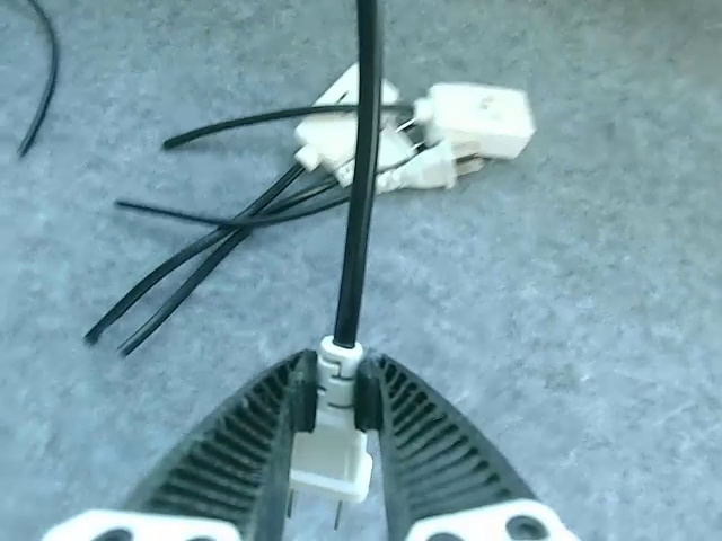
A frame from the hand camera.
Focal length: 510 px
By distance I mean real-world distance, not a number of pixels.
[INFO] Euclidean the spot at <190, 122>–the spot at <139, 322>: 4.2 inches
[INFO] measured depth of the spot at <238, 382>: 8.8 inches
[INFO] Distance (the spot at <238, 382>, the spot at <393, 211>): 4.2 inches
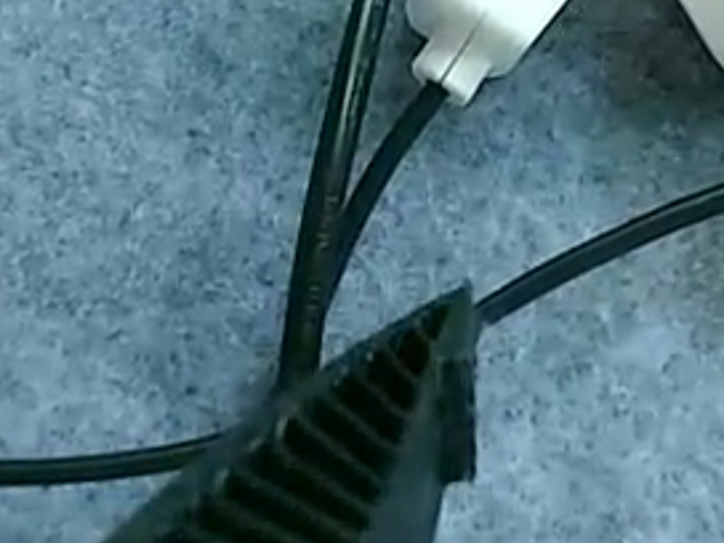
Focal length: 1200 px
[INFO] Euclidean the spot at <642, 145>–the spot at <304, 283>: 2.1 inches
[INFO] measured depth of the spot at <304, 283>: 6.4 inches
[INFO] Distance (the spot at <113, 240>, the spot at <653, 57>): 3.3 inches
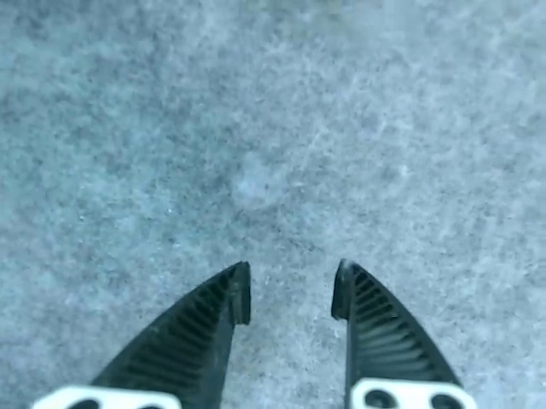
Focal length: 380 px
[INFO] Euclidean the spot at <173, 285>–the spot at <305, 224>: 2.0 inches
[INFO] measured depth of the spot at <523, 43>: 5.1 inches
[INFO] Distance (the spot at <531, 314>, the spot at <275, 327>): 3.7 inches
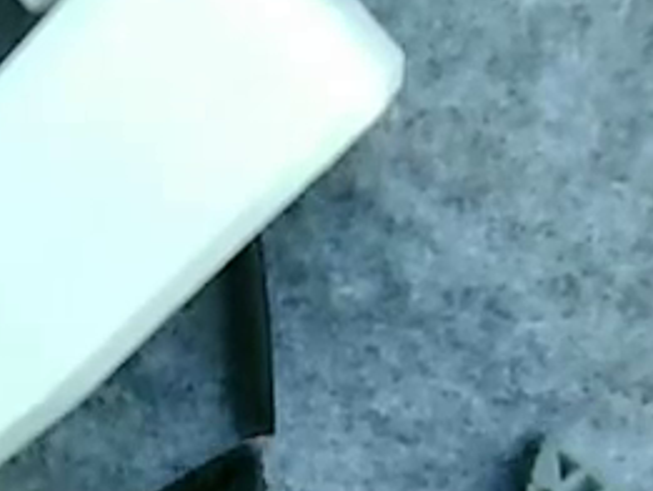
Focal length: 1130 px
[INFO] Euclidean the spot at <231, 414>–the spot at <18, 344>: 1.5 inches
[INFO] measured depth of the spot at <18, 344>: 3.2 inches
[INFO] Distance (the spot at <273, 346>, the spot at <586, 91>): 1.5 inches
